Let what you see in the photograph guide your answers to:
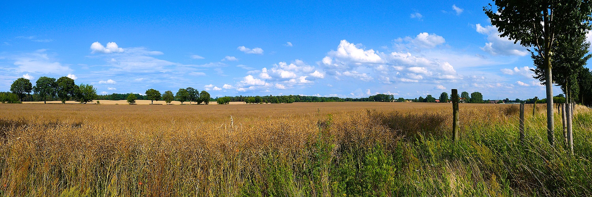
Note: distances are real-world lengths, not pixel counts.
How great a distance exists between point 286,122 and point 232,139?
2144 millimetres

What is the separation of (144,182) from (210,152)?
1.28m

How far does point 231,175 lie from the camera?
5.40 meters

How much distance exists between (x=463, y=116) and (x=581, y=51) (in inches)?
282

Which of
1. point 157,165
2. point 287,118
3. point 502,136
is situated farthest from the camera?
point 287,118

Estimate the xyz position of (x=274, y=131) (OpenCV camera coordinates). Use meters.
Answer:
(-0.55, 0.81, 7.27)

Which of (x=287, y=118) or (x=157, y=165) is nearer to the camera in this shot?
(x=157, y=165)

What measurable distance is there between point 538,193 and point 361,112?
714 cm

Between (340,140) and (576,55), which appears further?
(576,55)

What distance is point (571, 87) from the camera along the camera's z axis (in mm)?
19500

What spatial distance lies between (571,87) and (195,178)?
977 inches

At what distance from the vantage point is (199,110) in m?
42.8

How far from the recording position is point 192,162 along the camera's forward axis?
5.68 metres

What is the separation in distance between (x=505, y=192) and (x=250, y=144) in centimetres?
464

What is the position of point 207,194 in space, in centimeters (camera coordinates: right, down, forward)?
(-154, 166, 505)

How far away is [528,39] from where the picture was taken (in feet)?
21.0

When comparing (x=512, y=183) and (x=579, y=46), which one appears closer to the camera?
(x=512, y=183)

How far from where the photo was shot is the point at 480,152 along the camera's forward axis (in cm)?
600

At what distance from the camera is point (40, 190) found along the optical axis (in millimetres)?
5176

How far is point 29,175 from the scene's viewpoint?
571 centimetres

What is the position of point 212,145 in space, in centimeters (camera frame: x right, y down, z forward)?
(-172, 98, 598)

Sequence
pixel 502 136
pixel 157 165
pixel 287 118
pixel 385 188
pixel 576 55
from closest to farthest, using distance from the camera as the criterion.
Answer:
pixel 385 188 → pixel 157 165 → pixel 502 136 → pixel 287 118 → pixel 576 55

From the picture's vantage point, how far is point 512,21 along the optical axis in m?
6.32
